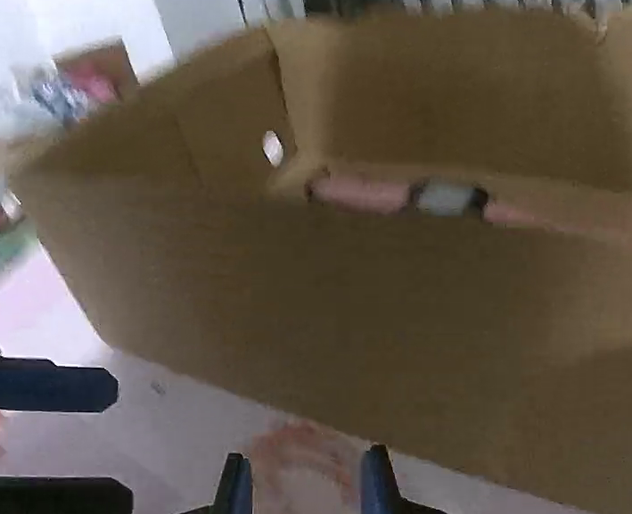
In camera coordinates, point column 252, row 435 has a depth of 22.7 centimetres.
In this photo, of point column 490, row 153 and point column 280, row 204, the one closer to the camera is point column 280, row 204.
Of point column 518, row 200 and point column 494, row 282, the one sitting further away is point column 518, row 200.
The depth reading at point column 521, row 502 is 17.1 centimetres.
